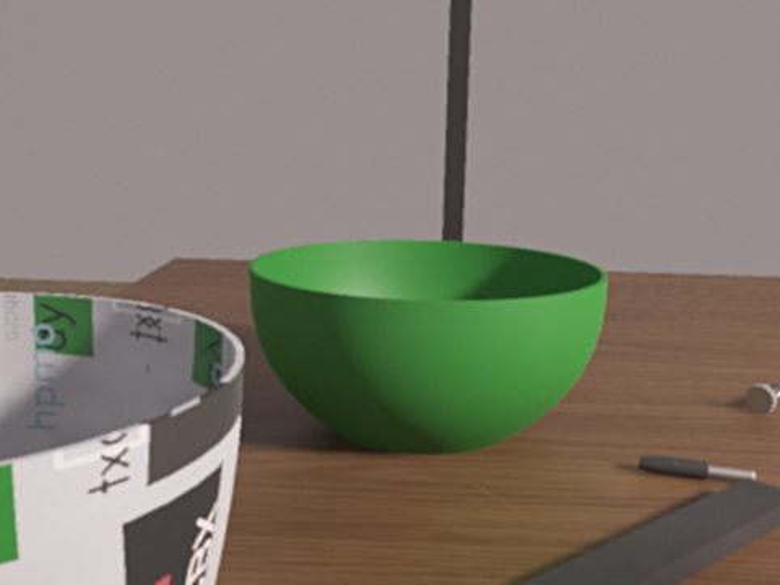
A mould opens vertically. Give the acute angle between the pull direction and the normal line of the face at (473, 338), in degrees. roughly 85 degrees
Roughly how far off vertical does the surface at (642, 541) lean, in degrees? roughly 90 degrees
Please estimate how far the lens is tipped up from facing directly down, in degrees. roughly 79 degrees
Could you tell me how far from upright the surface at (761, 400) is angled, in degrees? roughly 1 degree
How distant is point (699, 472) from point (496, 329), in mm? roughly 102mm
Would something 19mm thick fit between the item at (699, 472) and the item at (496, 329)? yep
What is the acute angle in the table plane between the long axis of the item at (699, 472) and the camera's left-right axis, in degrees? roughly 18 degrees
